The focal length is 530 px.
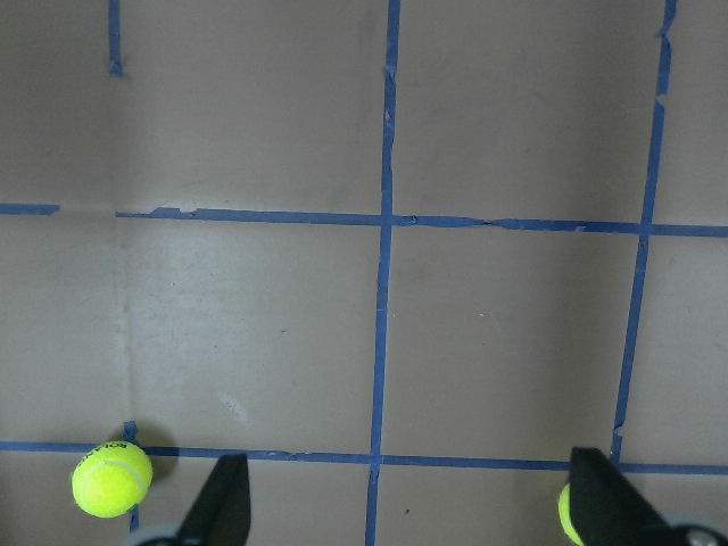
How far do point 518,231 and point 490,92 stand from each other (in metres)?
0.125

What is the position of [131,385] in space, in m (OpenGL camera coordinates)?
(-0.233, -0.113, -0.511)

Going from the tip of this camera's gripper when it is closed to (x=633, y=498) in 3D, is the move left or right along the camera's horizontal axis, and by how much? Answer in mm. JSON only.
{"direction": "right", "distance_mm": 48}

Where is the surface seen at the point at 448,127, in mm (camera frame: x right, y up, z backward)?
(69, 125, -463)

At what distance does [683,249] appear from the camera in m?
0.480

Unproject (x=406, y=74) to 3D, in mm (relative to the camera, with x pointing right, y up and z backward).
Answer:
(31, 169, -455)

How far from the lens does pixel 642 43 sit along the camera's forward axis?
1.471 feet

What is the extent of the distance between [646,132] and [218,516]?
0.476 m

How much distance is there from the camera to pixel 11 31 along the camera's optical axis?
453mm

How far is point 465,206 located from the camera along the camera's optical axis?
1.559 ft

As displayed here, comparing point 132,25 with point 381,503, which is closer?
point 132,25

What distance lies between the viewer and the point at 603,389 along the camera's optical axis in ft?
1.657

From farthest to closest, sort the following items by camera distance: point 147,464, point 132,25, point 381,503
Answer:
point 381,503 > point 147,464 > point 132,25

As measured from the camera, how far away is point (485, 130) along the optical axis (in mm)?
463

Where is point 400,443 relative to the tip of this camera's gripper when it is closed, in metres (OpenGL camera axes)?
(0.019, -0.111, -0.358)

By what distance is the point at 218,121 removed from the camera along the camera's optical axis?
18.29 inches

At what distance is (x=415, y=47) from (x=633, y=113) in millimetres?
198

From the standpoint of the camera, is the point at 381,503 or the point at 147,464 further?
the point at 381,503

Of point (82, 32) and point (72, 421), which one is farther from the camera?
point (72, 421)

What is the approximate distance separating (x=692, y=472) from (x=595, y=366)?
15.3 centimetres

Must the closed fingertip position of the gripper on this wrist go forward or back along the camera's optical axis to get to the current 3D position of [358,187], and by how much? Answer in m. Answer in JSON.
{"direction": "forward", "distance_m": 0.314}

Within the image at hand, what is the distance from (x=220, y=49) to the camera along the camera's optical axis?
454 mm

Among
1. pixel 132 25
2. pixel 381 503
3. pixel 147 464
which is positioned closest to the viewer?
pixel 132 25

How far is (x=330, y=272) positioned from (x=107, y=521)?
351 mm

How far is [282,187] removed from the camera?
1.556ft

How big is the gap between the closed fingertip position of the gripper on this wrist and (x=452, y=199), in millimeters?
344

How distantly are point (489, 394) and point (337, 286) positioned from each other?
181mm
